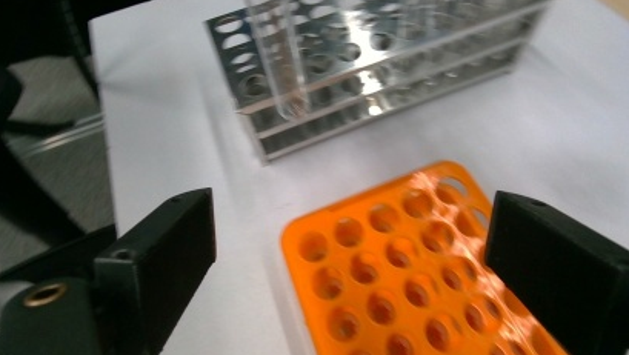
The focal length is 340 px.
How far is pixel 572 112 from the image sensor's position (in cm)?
27.7

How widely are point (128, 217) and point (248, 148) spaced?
0.368 ft

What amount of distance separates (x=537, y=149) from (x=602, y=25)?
0.560 ft

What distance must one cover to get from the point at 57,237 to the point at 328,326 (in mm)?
503

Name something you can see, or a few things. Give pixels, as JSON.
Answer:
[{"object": "tube", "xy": [279, 57]}]

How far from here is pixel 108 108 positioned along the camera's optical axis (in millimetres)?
331

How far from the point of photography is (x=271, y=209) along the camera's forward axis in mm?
263

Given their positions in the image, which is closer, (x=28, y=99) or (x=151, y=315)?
(x=151, y=315)

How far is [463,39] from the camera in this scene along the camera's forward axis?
256 mm

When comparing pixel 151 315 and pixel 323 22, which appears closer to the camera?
pixel 151 315

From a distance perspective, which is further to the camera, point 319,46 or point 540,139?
point 540,139

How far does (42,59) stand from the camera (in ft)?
4.718

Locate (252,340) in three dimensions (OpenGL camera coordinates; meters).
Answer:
(-0.040, -0.107, -0.218)

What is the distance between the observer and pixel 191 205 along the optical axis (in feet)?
0.278

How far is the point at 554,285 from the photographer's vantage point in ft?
0.234

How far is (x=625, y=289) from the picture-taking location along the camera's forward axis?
5.8 cm

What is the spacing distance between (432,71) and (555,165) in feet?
0.393

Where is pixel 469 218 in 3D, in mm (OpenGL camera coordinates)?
(91, -24, -194)
